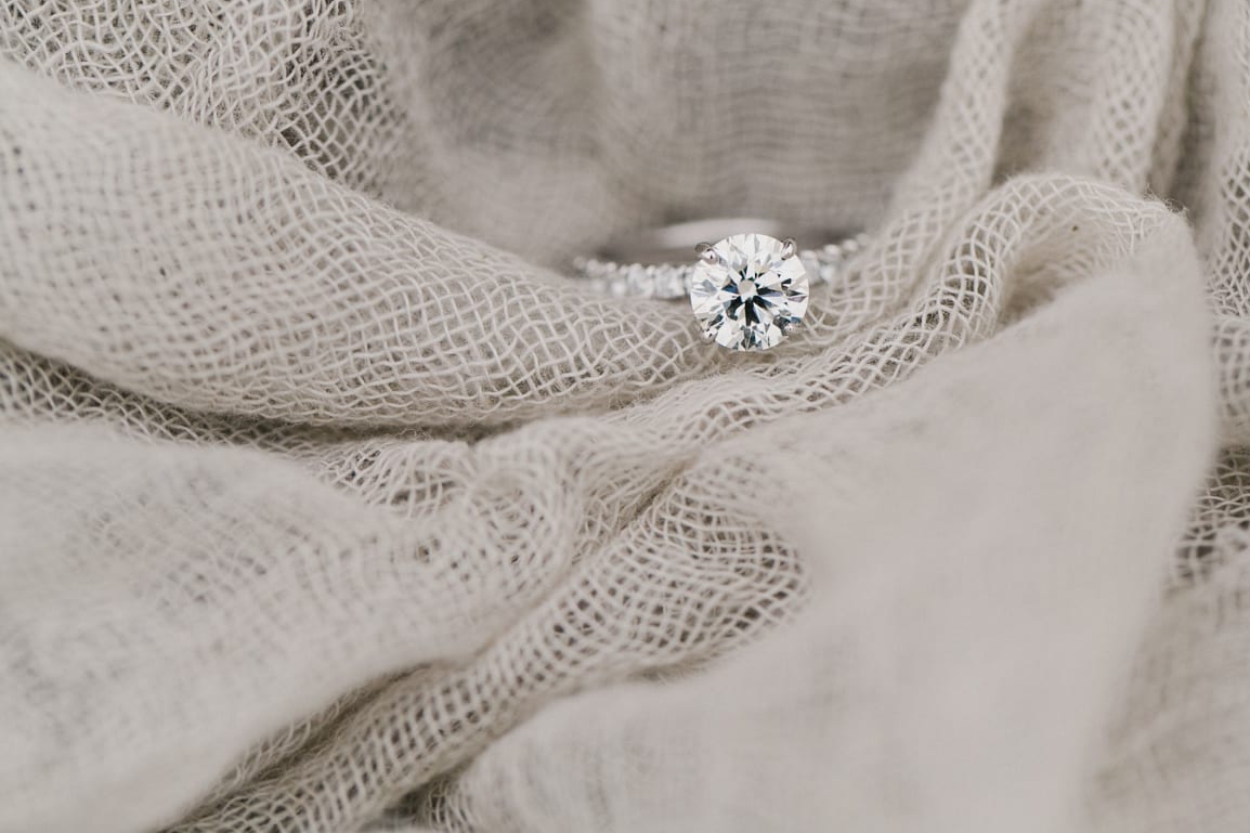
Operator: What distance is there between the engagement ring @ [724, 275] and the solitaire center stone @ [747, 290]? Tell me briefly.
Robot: Around 0.002 m, point to point.
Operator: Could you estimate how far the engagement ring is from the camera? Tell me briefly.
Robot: Depth: 0.127 m.
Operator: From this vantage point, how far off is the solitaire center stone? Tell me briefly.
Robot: Looks like 0.126 m.
